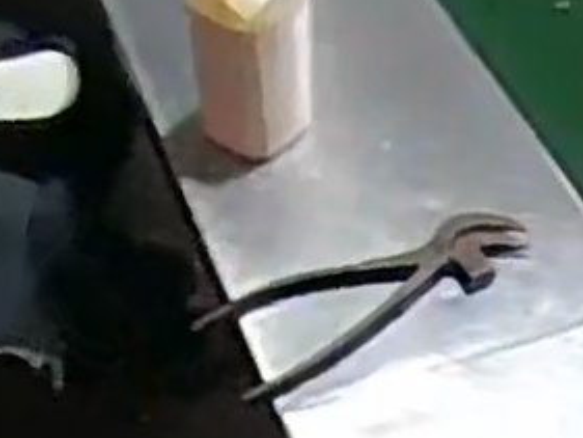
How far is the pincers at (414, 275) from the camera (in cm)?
81.5
